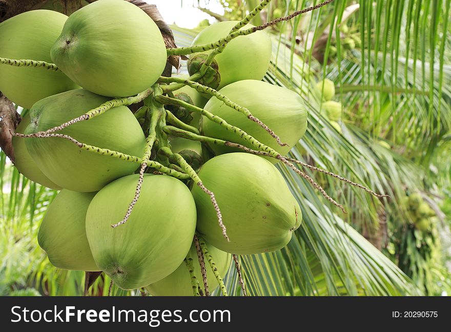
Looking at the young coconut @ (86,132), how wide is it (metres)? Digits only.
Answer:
0.19
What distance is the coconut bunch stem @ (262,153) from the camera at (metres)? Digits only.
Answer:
1.26
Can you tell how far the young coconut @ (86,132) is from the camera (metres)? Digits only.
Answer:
1.23
